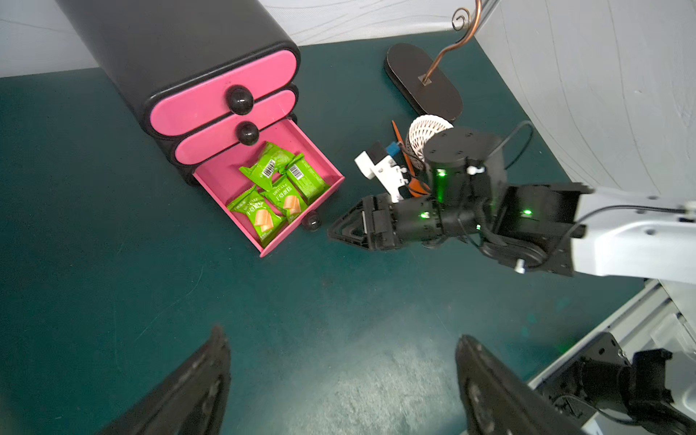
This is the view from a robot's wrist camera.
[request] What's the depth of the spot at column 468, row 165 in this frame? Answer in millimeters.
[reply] The depth is 230 mm.
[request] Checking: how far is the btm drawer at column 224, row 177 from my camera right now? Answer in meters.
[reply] 0.376 m from the camera.
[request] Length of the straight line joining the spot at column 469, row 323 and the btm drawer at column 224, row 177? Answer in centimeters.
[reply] Straight line: 45.2 cm.
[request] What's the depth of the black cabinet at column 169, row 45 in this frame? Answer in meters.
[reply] Somewhere near 0.246 m.
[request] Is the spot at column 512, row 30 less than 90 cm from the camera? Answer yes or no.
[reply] yes
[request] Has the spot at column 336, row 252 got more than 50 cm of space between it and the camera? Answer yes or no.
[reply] no
